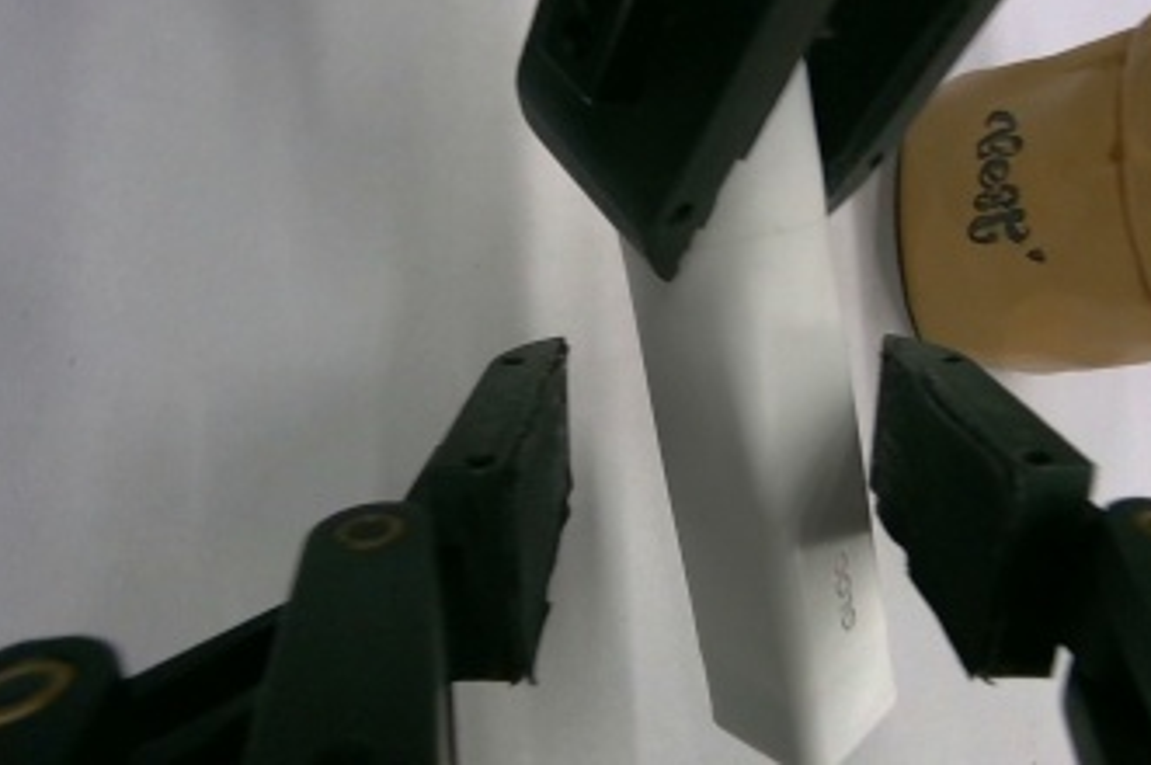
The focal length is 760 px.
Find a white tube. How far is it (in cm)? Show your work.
Location: (738, 321)
Edge pixels: (662, 437), (852, 410)
Span in pixels = √((852 − 662)² + (437 − 410)²) = 192 px
Physical span ≈ 2.2 cm
Distance = focal length × physical span / span in pixels = 760 × 2.2 / 192 = 8.7 cm
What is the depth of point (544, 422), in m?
0.074
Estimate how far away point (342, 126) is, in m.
0.124
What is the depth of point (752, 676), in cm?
9.4
